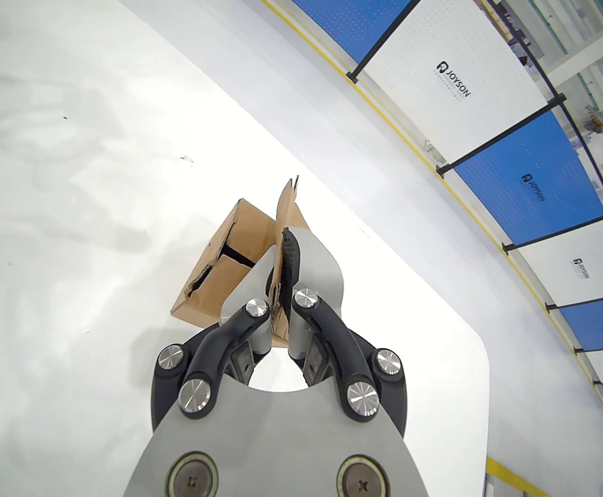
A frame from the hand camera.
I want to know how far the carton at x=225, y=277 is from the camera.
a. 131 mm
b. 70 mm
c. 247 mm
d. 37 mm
a
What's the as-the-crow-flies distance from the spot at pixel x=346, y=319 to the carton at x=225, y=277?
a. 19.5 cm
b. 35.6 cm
a
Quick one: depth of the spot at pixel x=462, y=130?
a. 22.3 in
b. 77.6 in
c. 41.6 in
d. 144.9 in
b
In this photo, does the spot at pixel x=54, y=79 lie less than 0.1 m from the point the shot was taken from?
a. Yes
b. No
b
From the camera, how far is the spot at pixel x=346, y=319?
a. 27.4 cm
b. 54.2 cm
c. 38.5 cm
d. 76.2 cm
a
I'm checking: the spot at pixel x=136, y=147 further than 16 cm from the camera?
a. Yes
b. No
a
